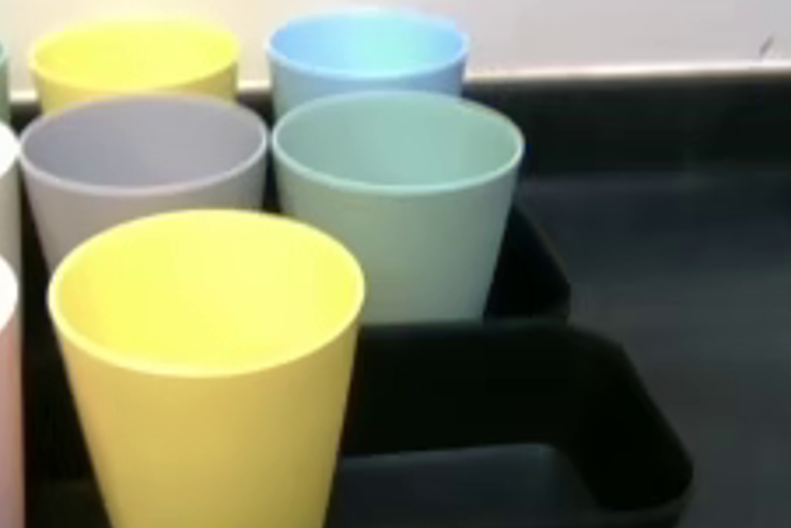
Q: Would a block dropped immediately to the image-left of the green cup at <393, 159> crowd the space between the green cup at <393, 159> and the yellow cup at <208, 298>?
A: yes
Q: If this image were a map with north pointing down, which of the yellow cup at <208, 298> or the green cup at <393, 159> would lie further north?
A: the yellow cup
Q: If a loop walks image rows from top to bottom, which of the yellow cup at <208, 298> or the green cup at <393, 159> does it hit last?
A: the yellow cup
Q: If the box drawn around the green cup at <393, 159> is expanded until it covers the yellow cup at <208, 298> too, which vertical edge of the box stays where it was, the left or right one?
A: right
